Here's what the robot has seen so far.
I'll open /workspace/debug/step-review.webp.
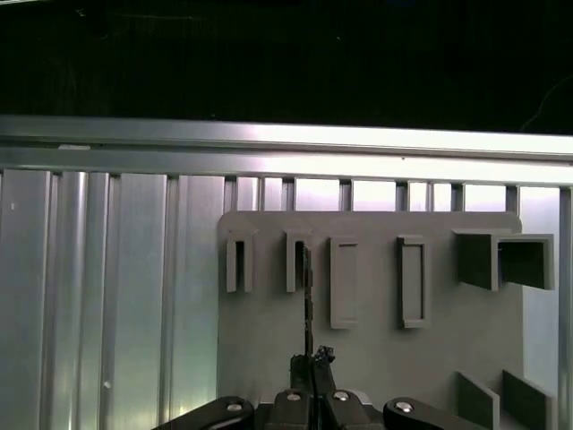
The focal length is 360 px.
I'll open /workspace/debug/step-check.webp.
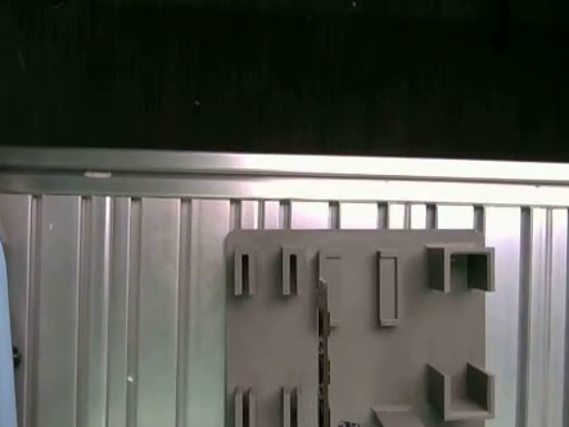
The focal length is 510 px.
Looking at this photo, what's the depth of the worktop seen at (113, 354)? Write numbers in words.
forty centimetres

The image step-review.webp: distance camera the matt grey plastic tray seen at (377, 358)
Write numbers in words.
twenty-four centimetres

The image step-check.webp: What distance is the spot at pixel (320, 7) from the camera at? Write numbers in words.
one hundred twenty-three centimetres

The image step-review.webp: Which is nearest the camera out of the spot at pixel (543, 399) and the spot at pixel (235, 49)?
the spot at pixel (543, 399)

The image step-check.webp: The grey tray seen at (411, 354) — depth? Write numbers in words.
forty centimetres

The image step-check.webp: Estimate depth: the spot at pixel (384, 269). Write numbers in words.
thirty-nine centimetres

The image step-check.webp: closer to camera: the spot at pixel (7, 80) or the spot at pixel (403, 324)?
the spot at pixel (403, 324)

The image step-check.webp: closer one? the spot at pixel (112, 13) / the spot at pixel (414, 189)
the spot at pixel (414, 189)

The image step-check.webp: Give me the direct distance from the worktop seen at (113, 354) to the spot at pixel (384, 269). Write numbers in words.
twenty-two centimetres

